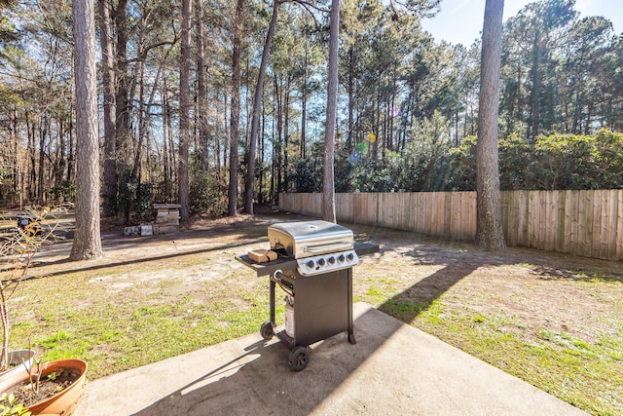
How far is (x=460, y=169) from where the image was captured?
24.5 ft

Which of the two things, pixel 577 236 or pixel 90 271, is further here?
pixel 577 236

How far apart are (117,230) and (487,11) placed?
11.3 metres

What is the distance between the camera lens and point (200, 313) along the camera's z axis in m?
2.75

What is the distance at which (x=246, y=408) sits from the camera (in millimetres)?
1488

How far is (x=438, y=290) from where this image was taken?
3.29 m

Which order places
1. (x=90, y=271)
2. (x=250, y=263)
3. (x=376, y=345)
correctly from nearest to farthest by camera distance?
1. (x=250, y=263)
2. (x=376, y=345)
3. (x=90, y=271)

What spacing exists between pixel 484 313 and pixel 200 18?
34.3ft

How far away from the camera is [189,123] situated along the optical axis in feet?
27.2

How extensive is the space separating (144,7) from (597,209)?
13.5m

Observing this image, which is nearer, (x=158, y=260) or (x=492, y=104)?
(x=158, y=260)

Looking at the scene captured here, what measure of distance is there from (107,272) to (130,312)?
187 centimetres

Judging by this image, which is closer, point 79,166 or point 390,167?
point 79,166

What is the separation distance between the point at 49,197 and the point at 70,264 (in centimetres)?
1733

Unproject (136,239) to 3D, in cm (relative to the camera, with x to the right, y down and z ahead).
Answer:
(-469, 84, 709)

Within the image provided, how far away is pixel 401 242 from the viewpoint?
661 cm

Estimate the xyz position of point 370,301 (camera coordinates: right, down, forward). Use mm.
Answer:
(667, 1058, 2990)

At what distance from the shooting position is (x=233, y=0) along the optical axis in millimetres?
9461

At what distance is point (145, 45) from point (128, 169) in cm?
470

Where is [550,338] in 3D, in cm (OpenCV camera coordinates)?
(196, 107, 217)

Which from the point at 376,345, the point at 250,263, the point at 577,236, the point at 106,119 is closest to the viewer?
the point at 250,263

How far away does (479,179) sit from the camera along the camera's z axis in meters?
5.91

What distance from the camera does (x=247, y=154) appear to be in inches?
599
